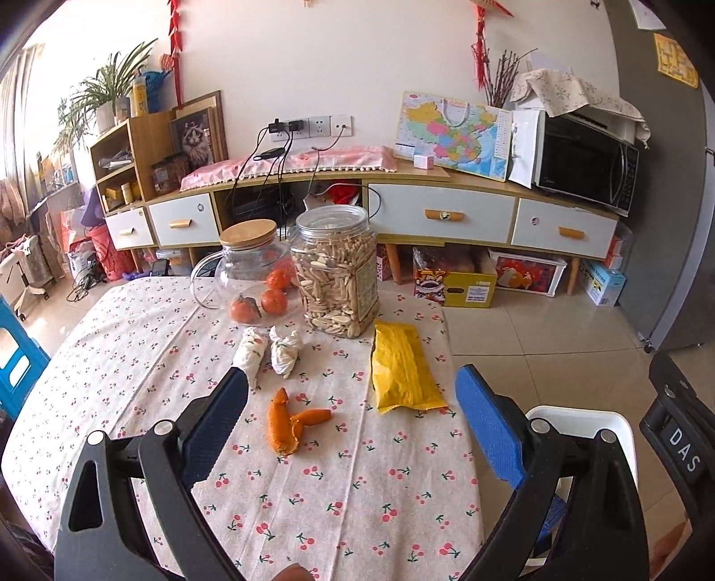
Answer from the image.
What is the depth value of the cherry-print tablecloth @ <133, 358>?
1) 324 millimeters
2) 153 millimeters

1

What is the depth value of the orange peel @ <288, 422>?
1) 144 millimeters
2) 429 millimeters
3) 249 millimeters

3

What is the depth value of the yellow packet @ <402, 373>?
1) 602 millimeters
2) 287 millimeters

2

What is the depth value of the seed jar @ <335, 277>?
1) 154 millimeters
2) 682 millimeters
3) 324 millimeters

3

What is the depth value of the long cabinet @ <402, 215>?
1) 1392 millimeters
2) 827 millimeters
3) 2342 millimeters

2

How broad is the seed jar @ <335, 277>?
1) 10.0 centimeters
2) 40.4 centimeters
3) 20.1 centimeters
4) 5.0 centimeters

1

